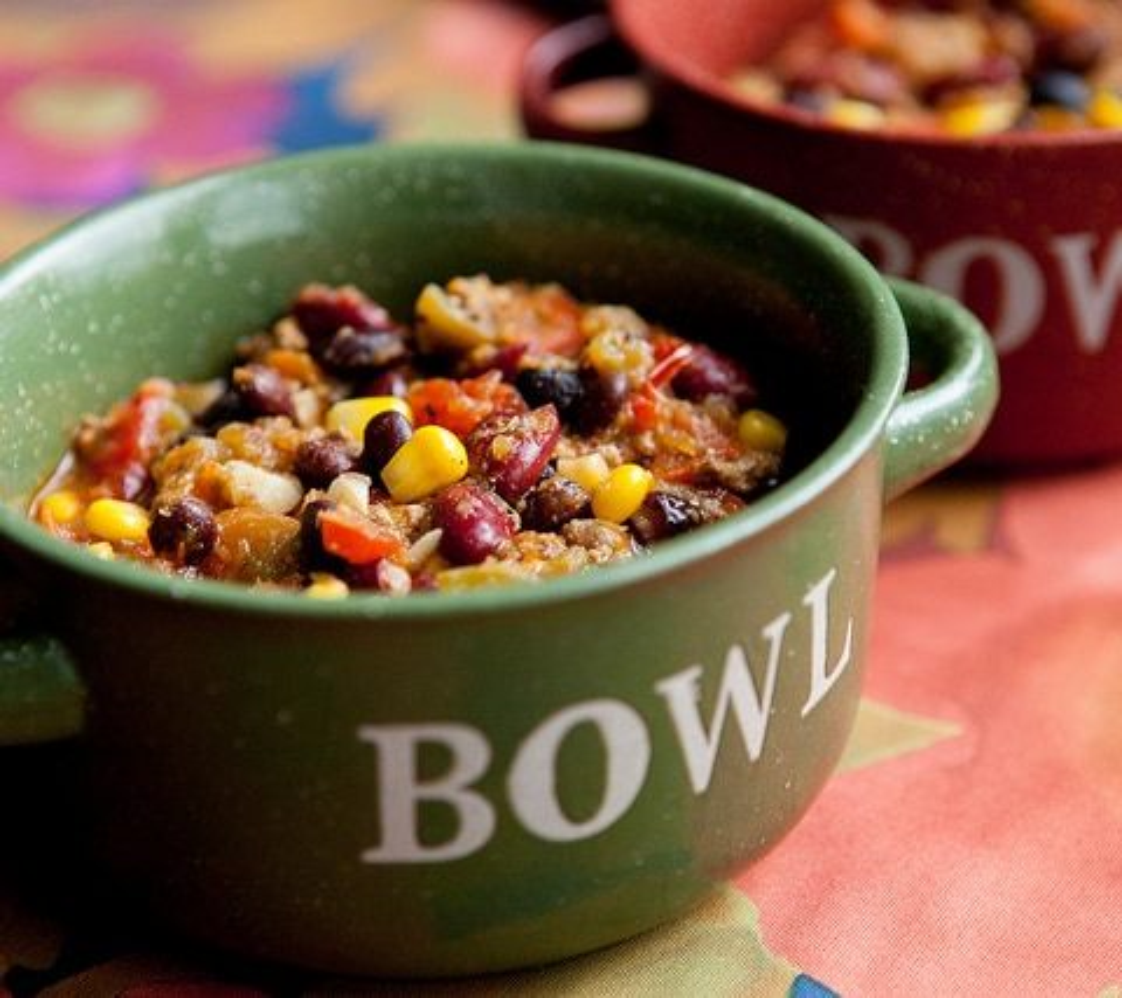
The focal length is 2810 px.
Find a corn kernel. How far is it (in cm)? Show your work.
Location: (424, 463)
Edges: (389, 489), (459, 440)
Span in pixels = √((459 - 389)² + (489 - 440)²) = 85 px
Physical span ≈ 1.1 cm
Distance from the camera = focal length · physical span / span in pixels = 2810 · 1.1 / 85 = 36.4 cm
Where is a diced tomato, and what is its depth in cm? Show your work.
Location: (127, 440)
Edges: (106, 487), (157, 379)
Span in pixels = √((157 - 106)² + (487 - 379)²) = 119 px
Physical span ≈ 1.7 cm
Distance from the camera = focal length · physical span / span in pixels = 2810 · 1.7 / 119 = 40.1 cm
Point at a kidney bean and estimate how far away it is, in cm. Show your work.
Location: (337, 312)
Edges: (293, 309), (389, 314)
Span in pixels = √((389 - 293)² + (314 - 309)²) = 96 px
Physical span ≈ 1.4 cm
Distance from the camera = focal length · physical span / span in pixels = 2810 · 1.4 / 96 = 41.0 cm
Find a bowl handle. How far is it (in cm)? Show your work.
Location: (943, 393)
Edges: (917, 484), (950, 297)
Span in pixels = √((950 - 917)² + (484 - 297)²) = 190 px
Physical span ≈ 2.5 cm
Distance from the camera = focal length · physical span / span in pixels = 2810 · 2.5 / 190 = 37.0 cm
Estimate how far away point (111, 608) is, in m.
0.319
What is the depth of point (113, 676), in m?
0.324
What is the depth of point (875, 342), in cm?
36.0
